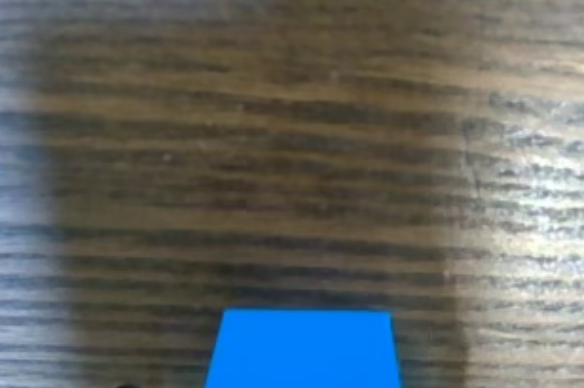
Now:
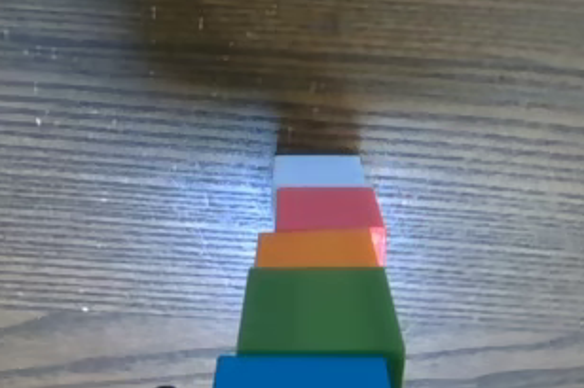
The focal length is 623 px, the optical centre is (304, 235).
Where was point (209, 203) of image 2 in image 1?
out of view
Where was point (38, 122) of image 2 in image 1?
out of view
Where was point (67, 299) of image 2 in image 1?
out of view
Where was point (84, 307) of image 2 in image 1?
out of view
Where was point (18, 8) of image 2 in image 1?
out of view
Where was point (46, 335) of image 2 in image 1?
out of view
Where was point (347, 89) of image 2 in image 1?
out of view
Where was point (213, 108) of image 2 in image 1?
out of view
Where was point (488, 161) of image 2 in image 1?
out of view
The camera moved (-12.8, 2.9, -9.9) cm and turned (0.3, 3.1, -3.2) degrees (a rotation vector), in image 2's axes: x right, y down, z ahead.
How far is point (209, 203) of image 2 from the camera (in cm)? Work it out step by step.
Same point in image 1: out of view, so can't triangulate
Depth by eye ≈ 19.6 cm
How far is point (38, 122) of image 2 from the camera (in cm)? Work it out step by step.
Same point in image 1: out of view, so can't triangulate
Depth by eye ≈ 18.5 cm
